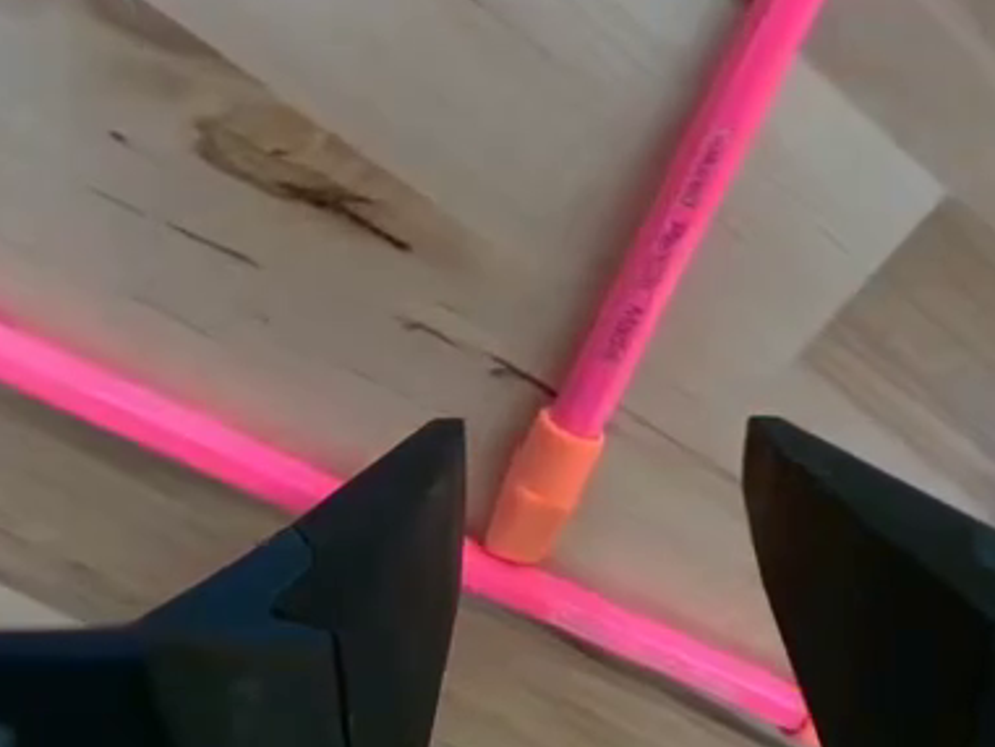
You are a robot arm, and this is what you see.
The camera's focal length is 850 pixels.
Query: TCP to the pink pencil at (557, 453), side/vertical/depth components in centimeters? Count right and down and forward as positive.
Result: (-0.7, 0.8, 1.3)
